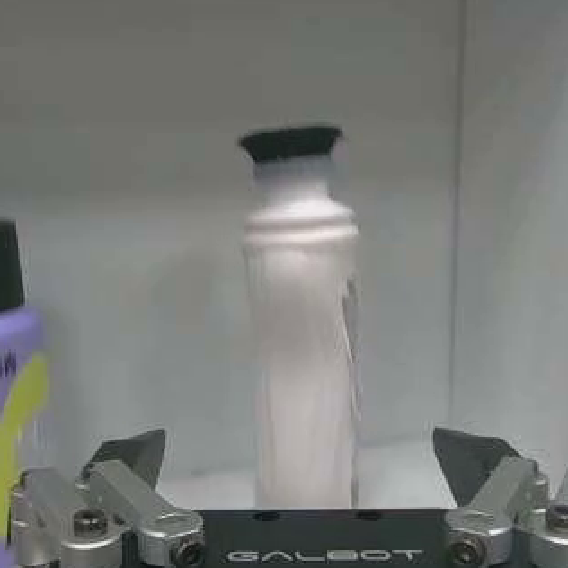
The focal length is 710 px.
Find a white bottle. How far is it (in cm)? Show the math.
Location: (301, 241)
Edges: (254, 319), (355, 316)
Size in pixels = sqrt((355 - 254)^2 + (319 - 316)^2) = 101 px
Real size ≈ 3.3 cm
Distance from the camera = focal length * real size / size in pixels = 710 * 3.3 / 101 = 23.2 cm
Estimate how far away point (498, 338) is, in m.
0.301
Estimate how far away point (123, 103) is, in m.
0.272
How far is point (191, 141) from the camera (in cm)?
28.3
